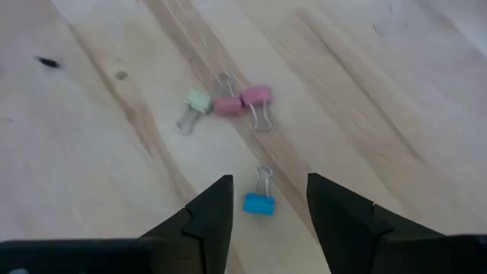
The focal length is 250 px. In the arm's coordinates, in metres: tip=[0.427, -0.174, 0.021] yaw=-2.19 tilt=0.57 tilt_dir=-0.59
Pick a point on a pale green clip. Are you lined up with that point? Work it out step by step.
Pale green clip: pixel (196, 102)
Where the gripper would land: (265, 184)
Offset right in the picture ≈ -0.038 m
Offset up in the picture ≈ 0.044 m
Picture right, in the arm's axes = (cos(yaw), sin(yaw)) = (cos(-2.19), sin(-2.19)) = (-0.580, -0.814)
Picture up, in the arm's axes = (-sin(yaw), cos(yaw)) = (0.814, -0.580)
Move = offset right × picture right + offset up × picture up = -0.038 × (-0.580, -0.814) + 0.044 × (0.814, -0.580) = (0.058, 0.005) m
Target = tip + move = (0.427, -0.174) + (0.058, 0.005) = (0.485, -0.169) m
Length of the move = √(0.058² + 0.005²) = 0.058 m
Lined up (within 0.02 m)? 0.058 ≥ 0.02, so no
